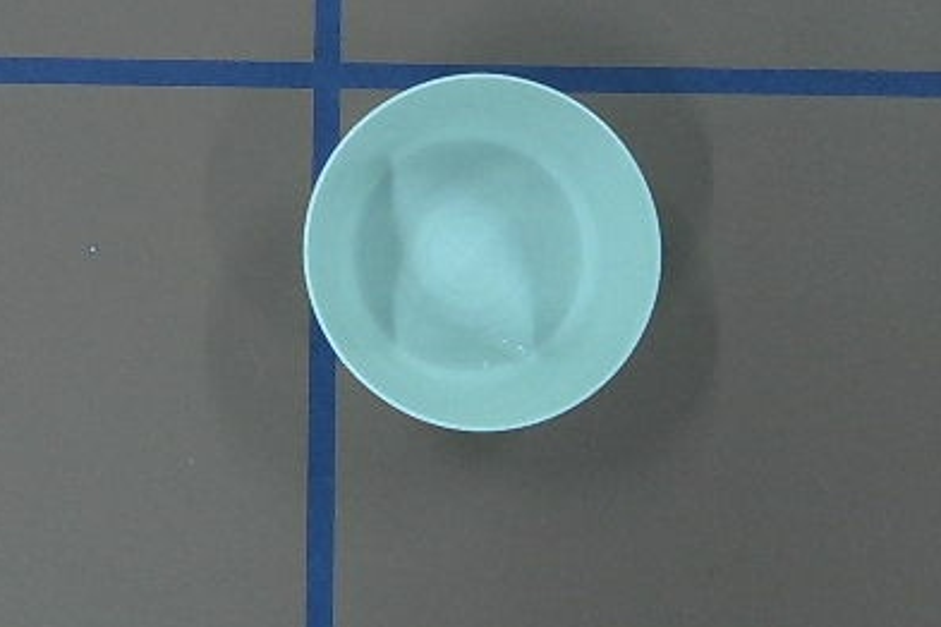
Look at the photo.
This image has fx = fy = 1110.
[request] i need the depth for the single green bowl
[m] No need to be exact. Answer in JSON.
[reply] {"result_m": 0.42}
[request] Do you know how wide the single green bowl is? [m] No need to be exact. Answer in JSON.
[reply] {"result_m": 0.12}
